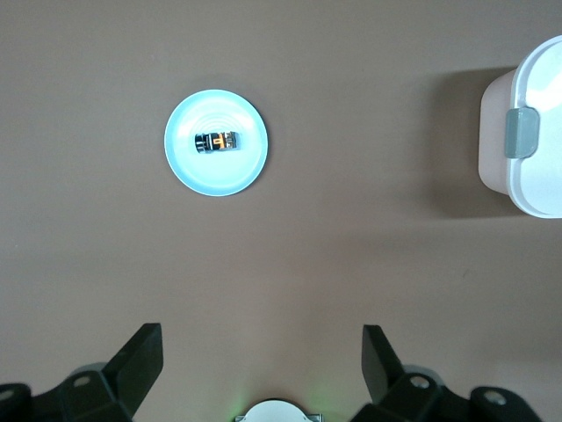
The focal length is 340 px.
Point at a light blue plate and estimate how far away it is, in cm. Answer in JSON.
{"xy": [219, 173], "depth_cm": 62.7}
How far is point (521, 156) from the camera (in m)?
0.450
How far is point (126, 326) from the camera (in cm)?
70.1
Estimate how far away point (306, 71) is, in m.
0.589
